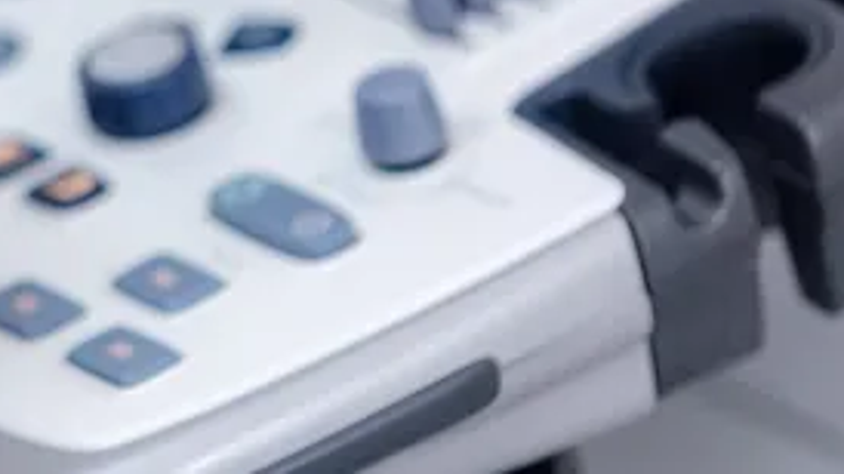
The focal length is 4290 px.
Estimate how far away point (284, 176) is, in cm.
88.2
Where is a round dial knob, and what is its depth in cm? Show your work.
Position in the image: (146, 81)
Opposite edges: (84, 103), (201, 60)
Apparent size = √((201 - 84)² + (103 - 60)²) = 125 px
Actual size ≈ 2.6 cm
Distance from the camera = focal length × actual size / apparent size = 4290 × 2.6 / 125 = 89.2 cm
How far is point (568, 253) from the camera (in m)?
0.85
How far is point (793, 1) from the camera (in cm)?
90.1
